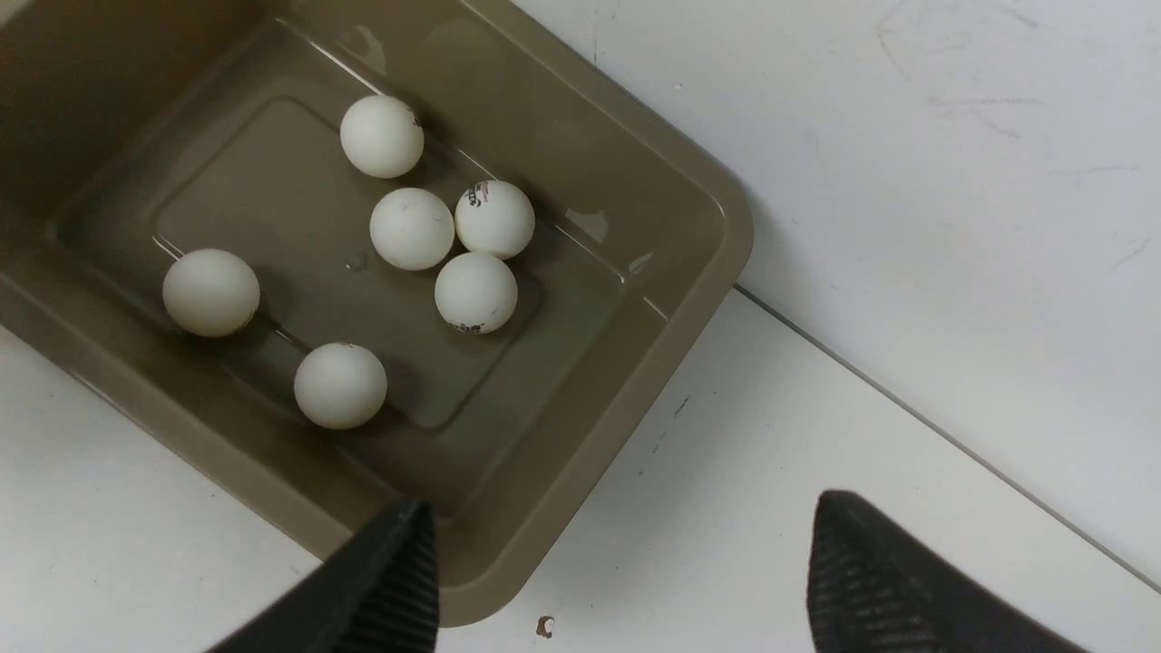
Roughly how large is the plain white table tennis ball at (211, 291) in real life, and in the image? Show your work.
Actual size ≈ 4.1 cm
Edges: (211, 248), (211, 336)
Size in pixels = 336 - 248 = 88 px
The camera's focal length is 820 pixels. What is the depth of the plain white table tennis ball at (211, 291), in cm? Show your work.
Depth = focal length * actual size / size in pixels = 820 * 4.1 / 88 = 38.2 cm
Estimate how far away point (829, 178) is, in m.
0.350
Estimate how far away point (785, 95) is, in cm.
32.5
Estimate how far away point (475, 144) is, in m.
0.445
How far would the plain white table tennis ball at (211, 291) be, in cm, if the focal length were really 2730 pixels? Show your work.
Depth = focal length * actual size / size in pixels = 2730 * 4.1 / 88 = 127.2 cm
